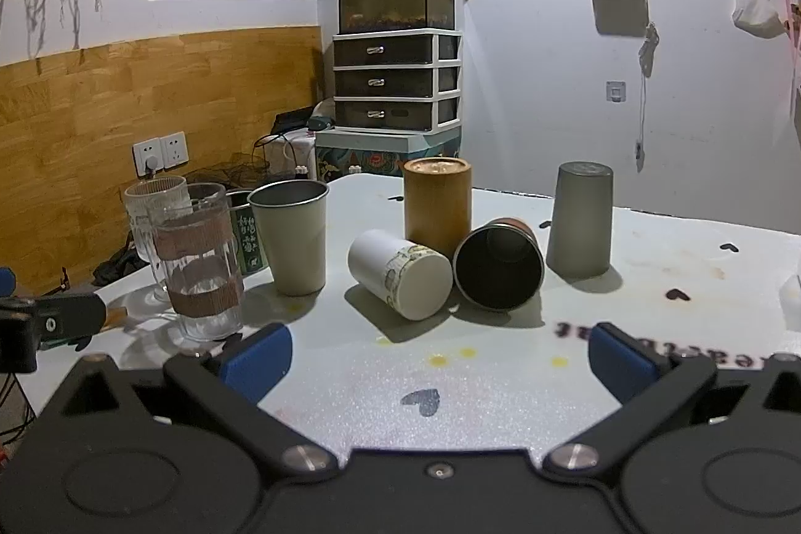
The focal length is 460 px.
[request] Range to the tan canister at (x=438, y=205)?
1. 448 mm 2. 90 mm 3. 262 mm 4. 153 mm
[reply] 1
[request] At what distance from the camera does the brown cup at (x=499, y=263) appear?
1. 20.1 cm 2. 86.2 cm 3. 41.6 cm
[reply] 3
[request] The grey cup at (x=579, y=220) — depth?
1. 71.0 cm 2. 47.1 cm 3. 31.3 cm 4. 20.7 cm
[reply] 2
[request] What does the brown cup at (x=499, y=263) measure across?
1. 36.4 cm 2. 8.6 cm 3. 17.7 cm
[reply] 2
